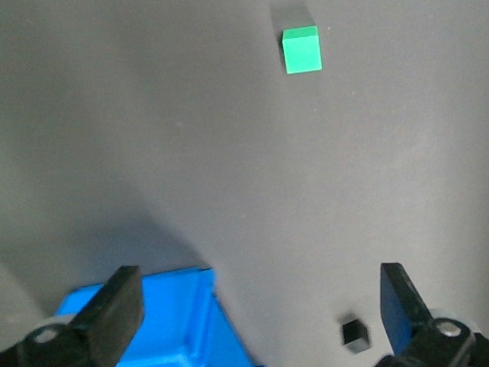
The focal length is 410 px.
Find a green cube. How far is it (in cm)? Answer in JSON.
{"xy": [300, 42], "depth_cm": 39.7}
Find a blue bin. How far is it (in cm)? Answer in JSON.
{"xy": [185, 343], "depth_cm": 49.4}
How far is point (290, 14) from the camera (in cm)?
41.3
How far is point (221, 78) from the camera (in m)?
0.451
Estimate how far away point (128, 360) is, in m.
0.482
